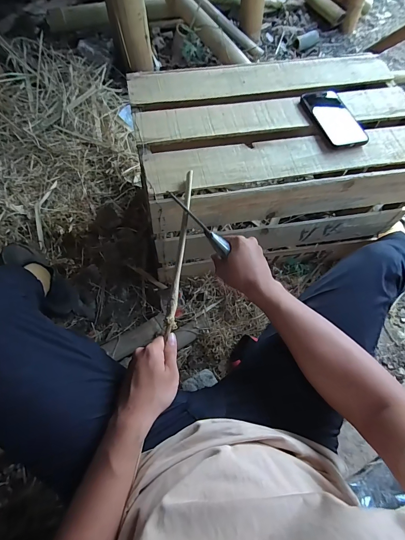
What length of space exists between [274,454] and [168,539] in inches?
6.23

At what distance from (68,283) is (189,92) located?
540 millimetres

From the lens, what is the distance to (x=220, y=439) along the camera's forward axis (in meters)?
0.358

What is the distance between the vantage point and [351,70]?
72.5 centimetres

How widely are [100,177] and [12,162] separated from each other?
0.279 metres

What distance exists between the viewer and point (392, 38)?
1.270 metres

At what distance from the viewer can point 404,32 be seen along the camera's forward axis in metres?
1.245

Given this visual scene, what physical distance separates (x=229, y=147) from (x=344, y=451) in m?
0.685

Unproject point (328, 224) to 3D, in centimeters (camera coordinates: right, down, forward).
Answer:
(29.0, -10.0, 70.4)

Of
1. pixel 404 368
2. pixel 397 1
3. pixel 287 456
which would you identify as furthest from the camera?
pixel 397 1

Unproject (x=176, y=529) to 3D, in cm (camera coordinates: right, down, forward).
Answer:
(-2.4, 23.9, 25.2)

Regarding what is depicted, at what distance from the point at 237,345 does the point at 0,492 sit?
0.599 meters

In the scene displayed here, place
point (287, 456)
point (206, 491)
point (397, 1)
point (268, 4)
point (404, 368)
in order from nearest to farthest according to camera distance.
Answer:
1. point (206, 491)
2. point (287, 456)
3. point (404, 368)
4. point (268, 4)
5. point (397, 1)

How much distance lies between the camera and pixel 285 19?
151.9 centimetres

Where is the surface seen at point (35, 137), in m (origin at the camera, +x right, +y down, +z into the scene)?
(-0.555, -0.435, 1.001)

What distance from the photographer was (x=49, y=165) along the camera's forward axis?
0.983 m

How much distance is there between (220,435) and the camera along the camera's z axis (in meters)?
0.362

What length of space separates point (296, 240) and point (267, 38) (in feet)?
3.935

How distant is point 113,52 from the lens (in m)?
1.317

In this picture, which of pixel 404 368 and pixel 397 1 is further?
pixel 397 1

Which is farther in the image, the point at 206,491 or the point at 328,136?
the point at 328,136

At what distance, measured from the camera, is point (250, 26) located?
1.397 m
